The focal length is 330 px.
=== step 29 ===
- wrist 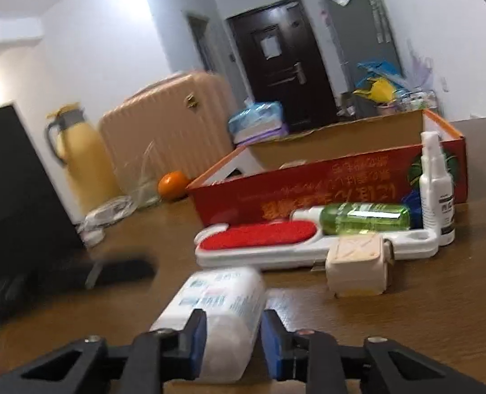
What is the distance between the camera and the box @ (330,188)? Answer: 13.9in
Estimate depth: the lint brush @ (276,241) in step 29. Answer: 11.6in
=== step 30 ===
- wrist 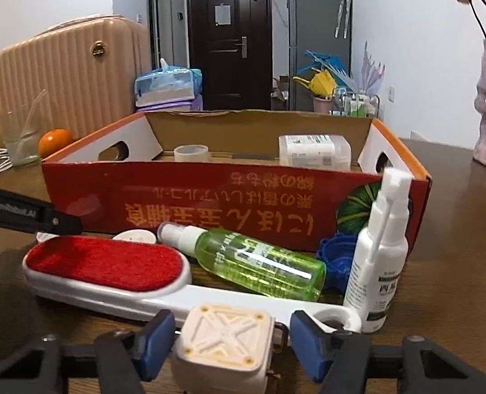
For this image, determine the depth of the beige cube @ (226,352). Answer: 5.2in
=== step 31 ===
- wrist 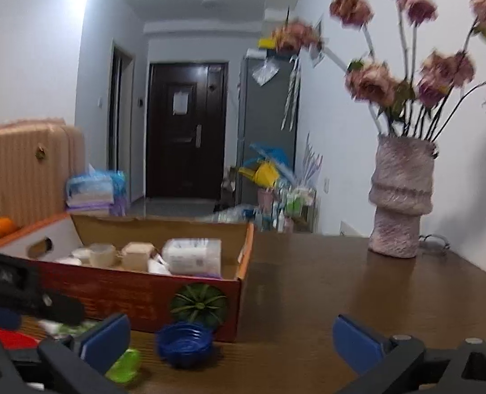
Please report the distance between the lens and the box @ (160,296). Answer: 12.1in
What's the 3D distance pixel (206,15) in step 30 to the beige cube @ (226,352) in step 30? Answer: 191.5in
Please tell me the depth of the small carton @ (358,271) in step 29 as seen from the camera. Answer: 8.8in
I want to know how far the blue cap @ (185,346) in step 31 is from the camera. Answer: 11.0in
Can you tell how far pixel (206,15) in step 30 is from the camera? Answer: 164.6in
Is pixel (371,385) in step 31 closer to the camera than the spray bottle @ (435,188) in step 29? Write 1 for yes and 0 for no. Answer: 1
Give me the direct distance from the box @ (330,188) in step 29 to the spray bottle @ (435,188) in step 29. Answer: 5.2in
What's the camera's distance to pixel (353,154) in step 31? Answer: 59.6in
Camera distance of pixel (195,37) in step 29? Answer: 140.7in
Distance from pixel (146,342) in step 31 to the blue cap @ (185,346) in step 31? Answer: 1.9in
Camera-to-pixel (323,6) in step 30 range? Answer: 101.1in
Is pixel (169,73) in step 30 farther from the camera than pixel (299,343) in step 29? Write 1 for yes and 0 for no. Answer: 1
